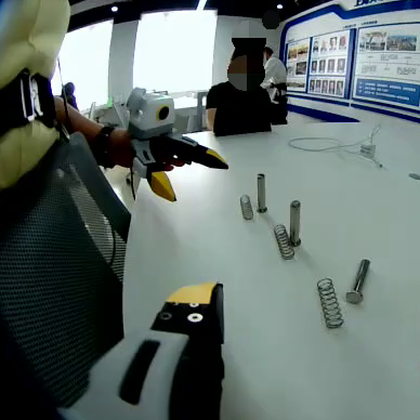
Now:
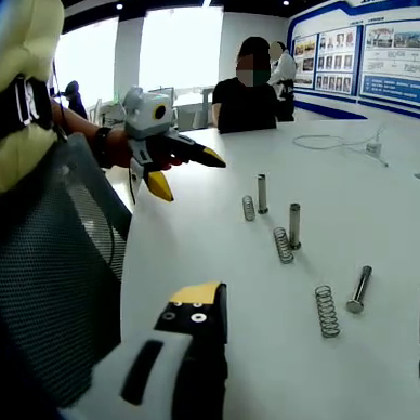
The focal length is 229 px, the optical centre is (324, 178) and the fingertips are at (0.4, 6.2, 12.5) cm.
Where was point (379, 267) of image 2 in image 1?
[376, 261]
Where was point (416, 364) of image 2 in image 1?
[419, 363]
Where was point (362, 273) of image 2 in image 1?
[360, 266]
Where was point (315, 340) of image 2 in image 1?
[317, 332]
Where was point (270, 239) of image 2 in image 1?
[270, 237]
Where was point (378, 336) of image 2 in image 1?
[378, 327]
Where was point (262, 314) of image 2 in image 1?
[265, 308]
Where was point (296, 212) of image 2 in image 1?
[296, 209]
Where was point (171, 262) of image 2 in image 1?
[172, 261]
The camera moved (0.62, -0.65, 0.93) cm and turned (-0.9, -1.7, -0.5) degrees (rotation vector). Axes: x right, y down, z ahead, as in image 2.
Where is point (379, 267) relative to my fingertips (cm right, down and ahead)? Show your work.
Same point in image 1: (376, 261)
Lens distortion: small
Without the rotation = (376, 261) rotated by (0.9, 1.7, 0.5) degrees = (382, 258)
Shift in y = 258 - 267 = -9 px, too small to triangulate
Depth by eye ~ 24.5 cm
Right of the camera ~ 6.3 cm
Down from the camera ~ 10.4 cm
From the fingertips = (right, down, depth) - fingertips = (6.3, 10.4, 24.5) - (0.4, 6.2, 12.5) = (5.9, 4.2, 12.0) cm
Is that point where the fingertips would close? no
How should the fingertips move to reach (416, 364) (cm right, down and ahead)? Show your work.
Same point in image 1: (419, 363)
Lens distortion: too large to triangulate
Depth by eye ~ 13.1 cm
Right of the camera ~ 7.6 cm
Down from the camera ~ 15.5 cm
From the fingertips = (right, down, depth) - fingertips = (7.6, 15.5, 13.1) - (0.4, 6.2, 12.5) = (7.2, 9.3, 0.6) cm
Is that point where the fingertips would close? no
